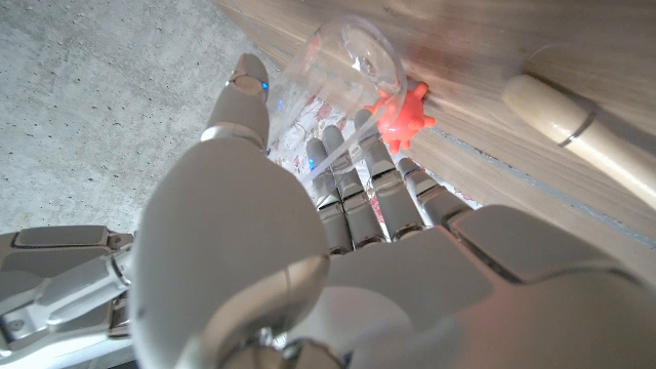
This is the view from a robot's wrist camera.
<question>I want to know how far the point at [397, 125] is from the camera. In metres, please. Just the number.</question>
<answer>0.213</answer>
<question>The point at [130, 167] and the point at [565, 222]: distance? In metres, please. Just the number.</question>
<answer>0.994</answer>
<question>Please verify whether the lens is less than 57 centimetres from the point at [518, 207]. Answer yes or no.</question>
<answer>yes</answer>
